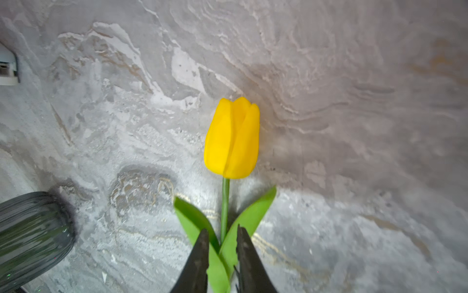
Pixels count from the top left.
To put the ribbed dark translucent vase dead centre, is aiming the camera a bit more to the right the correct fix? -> no
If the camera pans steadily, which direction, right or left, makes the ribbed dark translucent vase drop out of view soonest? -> right
